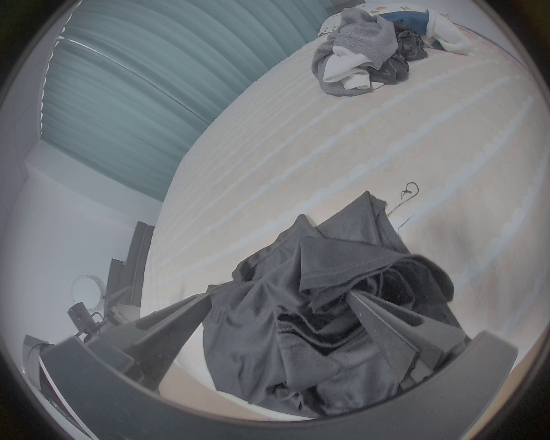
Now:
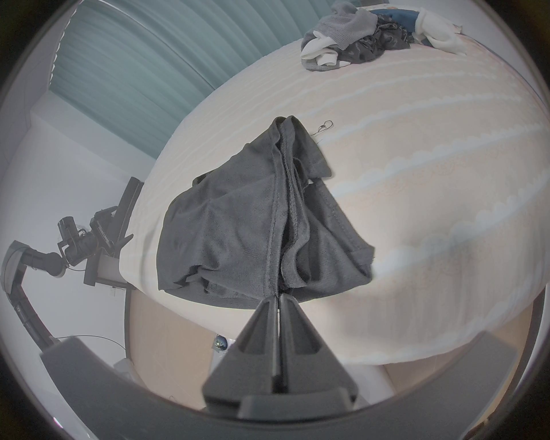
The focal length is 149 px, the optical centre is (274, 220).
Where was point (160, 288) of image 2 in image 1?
[220, 389]
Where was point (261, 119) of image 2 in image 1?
[300, 170]
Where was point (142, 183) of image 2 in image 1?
[150, 227]
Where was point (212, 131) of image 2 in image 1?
[227, 180]
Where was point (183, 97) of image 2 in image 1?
[178, 136]
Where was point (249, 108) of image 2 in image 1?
[270, 150]
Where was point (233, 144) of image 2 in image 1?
[270, 207]
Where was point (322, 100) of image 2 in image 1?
[383, 144]
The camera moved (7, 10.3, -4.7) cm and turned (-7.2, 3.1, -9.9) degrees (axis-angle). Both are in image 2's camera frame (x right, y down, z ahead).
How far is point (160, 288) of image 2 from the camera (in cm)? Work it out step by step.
In image 1: (220, 389)
Lens distortion: too large to triangulate
Depth by eye ~ 21.2 cm
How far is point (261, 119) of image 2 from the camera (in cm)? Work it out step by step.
In image 1: (300, 170)
Lens distortion: too large to triangulate
Depth by eye ~ 26.3 cm
